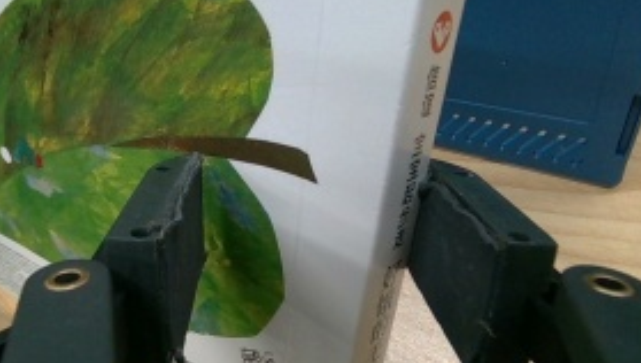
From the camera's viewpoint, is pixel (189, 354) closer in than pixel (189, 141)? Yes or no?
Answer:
no
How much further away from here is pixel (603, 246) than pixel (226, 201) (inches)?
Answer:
Close to 3 inches.
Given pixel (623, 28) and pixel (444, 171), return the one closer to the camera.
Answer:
That's pixel (444, 171).
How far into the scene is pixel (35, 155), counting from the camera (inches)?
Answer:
I'd say 5 inches.
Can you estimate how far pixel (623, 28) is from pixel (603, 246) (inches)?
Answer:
It comes to 3 inches.
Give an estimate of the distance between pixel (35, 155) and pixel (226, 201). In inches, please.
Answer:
I get 3 inches.
